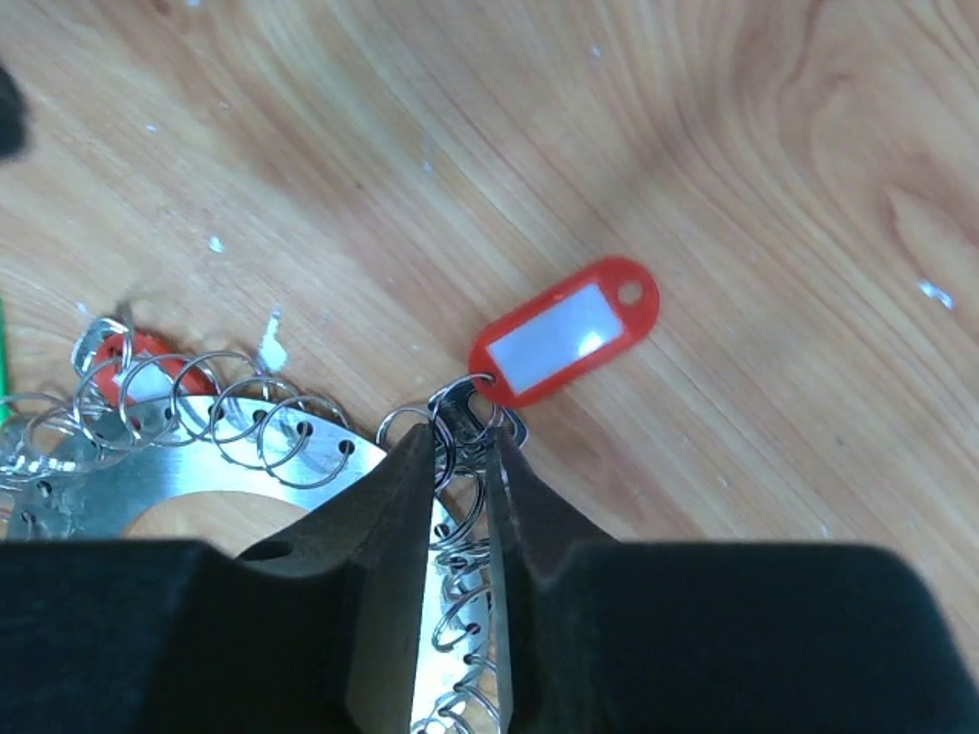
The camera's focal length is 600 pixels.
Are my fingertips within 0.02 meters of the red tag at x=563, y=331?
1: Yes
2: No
2
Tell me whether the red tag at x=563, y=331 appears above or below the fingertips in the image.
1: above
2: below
1
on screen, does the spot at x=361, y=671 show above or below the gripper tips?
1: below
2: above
1
